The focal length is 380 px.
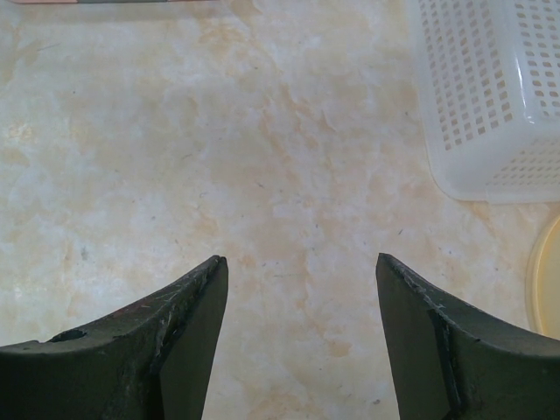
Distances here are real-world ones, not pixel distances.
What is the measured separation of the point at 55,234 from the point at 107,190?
0.053 meters

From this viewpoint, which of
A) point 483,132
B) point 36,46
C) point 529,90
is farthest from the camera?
point 36,46

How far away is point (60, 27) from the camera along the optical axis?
14.34 inches

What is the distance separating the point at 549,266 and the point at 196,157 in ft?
1.181

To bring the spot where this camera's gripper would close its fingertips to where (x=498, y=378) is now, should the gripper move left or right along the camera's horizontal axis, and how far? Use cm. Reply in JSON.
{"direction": "right", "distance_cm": 2.4}

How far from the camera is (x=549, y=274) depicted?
13.80 inches

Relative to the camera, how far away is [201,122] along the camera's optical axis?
0.362m

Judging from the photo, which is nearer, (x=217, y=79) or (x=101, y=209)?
(x=101, y=209)

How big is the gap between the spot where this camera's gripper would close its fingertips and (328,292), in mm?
204

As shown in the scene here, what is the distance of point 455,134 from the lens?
1.191ft

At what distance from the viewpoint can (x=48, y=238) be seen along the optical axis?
12.69 inches

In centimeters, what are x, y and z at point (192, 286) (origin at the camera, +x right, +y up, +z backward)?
(-2.4, -2.2, -11.0)

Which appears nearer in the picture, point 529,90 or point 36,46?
point 529,90

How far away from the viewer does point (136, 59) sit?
0.367 meters

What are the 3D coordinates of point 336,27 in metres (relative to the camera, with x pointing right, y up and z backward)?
(0.062, 0.198, -0.407)

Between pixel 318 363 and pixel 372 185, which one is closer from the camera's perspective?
pixel 318 363

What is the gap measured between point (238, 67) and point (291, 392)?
1.005 ft

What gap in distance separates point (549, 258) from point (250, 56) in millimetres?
365

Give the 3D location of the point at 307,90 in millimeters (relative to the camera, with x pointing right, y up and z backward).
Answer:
(29, 122, -385)

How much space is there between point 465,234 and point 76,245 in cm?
36.0

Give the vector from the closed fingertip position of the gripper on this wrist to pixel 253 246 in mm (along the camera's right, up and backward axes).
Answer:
(-32, -11, -194)

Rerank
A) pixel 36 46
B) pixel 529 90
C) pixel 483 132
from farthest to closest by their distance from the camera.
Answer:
1. pixel 36 46
2. pixel 483 132
3. pixel 529 90

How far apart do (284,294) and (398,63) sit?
10.93 inches

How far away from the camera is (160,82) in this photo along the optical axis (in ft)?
1.199

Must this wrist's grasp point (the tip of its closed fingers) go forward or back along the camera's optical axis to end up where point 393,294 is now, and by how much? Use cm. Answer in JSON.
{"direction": "back", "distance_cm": 2.8}

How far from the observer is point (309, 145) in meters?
0.372

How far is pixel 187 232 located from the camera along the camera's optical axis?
0.338 meters
